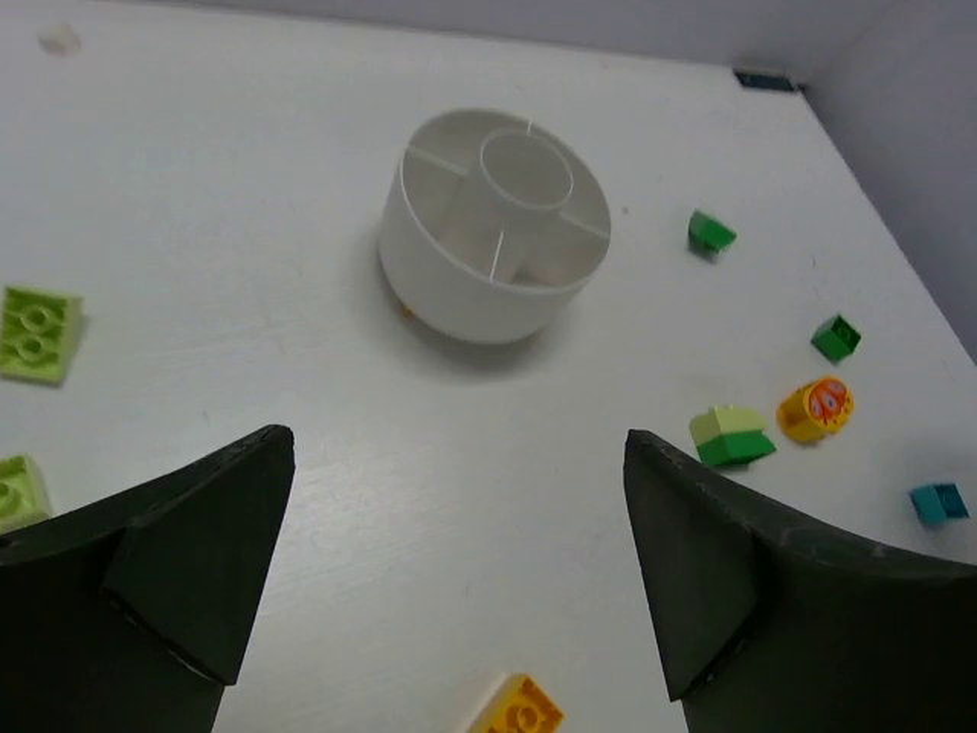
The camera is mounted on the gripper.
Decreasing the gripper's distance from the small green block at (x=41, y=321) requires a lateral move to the left.
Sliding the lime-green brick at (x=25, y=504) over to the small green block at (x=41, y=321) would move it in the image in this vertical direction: up.
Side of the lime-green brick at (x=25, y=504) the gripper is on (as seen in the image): right
